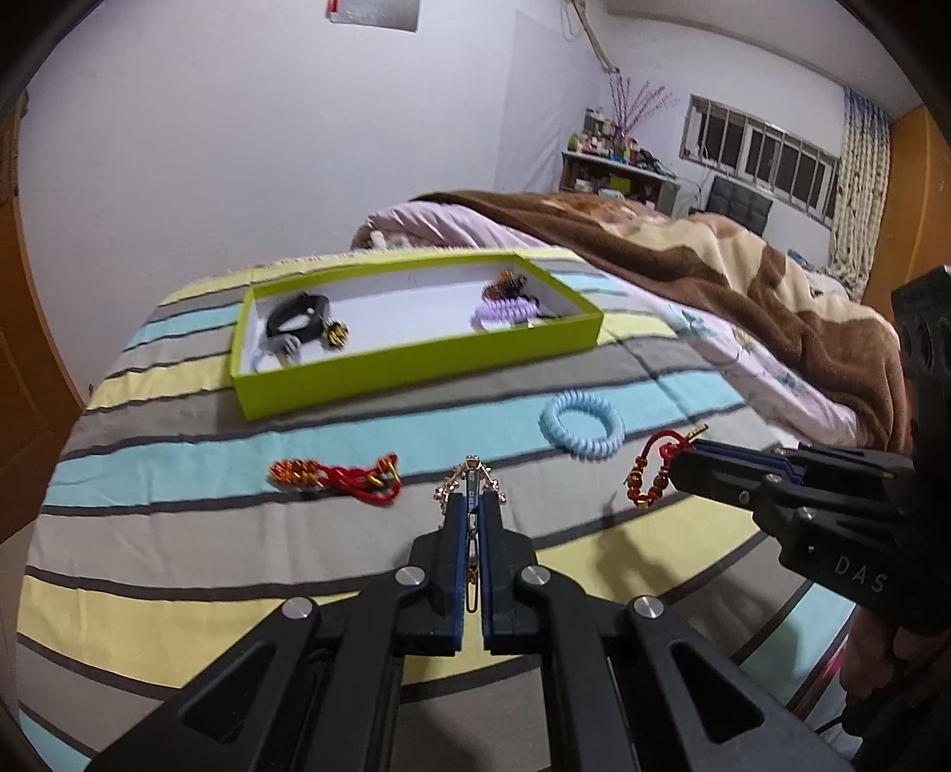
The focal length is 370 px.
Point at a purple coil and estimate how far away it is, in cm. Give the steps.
Position in the image: (520, 309)
Opposite edges: (475, 313), (538, 308)
Apparent size = sqrt((538 - 475)^2 + (313 - 308)^2) = 63 px
Real size: about 5.5 cm
Depth = focal length * real size / apparent size = 370 * 5.5 / 63 = 32.3 cm
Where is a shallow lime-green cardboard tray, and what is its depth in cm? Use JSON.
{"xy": [272, 392], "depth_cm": 19.5}
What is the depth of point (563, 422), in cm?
22.6
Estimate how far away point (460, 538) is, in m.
0.09
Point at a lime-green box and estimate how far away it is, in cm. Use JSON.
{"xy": [431, 279], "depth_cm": 35.3}
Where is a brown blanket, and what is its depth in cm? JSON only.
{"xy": [701, 261], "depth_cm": 63.1}
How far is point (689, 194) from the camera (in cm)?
185.0
